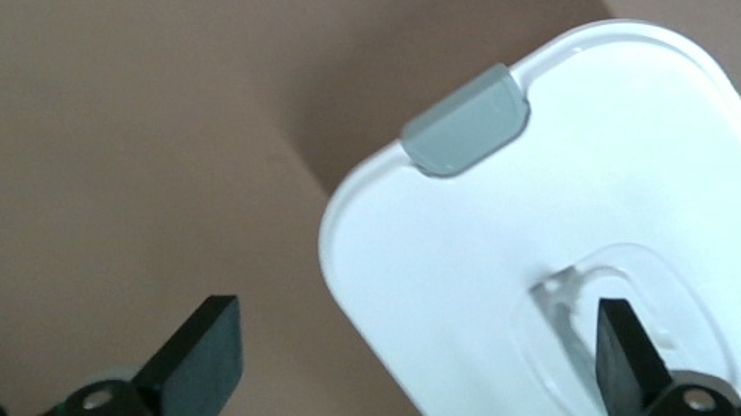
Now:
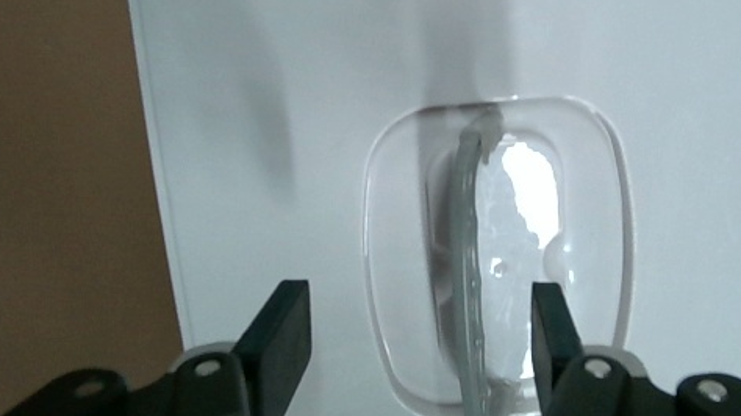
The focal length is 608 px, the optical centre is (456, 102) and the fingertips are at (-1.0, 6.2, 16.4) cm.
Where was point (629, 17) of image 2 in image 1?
[622, 182]
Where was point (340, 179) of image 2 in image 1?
[503, 349]
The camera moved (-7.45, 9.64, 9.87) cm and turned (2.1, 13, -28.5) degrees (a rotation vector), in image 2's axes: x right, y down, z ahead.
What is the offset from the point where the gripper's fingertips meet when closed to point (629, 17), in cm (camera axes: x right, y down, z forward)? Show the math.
Match in image 1: (622, 182)
Lens distortion: small
Corrected for the turn = (622, 182) rotated by (-2.1, -13, 28.5) degrees = (424, 237)
Shift in y = 237 − 17 = 220 px
Pixels from centre = 237 − 102 = 135 px
Depth = (focal length × move down − pixels from centre × move ahead) / shift = (608 × 9.64 − 135 × 9.87) / 220 = (5861.12 − 1332.45) / 220 = 4528.67 / 220 = 20.6 cm
Right of the camera = (x − centre x) × depth / focal length = (629 − 456) × 20.6 / 608 = 5.9 cm
Down from the camera = (y − centre y) × depth / focal length = (17 − 102) × 20.6 / 608 = -2.9 cm
Offset = (right, down, depth) − fingertips = (5.9, -2.9, 20.6) − (-1.0, 6.2, 16.4) = (6.9, -9.1, 4.2) cm
Between the fingers? no
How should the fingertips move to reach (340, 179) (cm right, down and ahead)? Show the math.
Match in image 1: (503, 349)
Lens distortion: small
Corrected for the turn = (503, 349) rotated by (-2.1, -13, 28.5) degrees = (233, 340)
Shift in y = 340 − 179 = 161 px
Pixels from centre = 340 − 102 = 238 px
Depth = (focal length × move down − pixels from centre × move ahead) / shift = (608 × 9.64 − 238 × 9.87) / 161 = (5861.12 − 2349.06) / 161 = 3512.06 / 161 = 21.8 cm
Right of the camera = (x − centre x) × depth / focal length = (340 − 456) × 21.8 / 608 = -4.2 cm
Down from the camera = (y − centre y) × depth / focal length = (179 − 102) × 21.8 / 608 = 2.8 cm
Offset = (right, down, depth) − fingertips = (-4.2, 2.8, 21.8) − (-1.0, 6.2, 16.4) = (-3.2, -3.4, 5.4) cm
Between the fingers? no
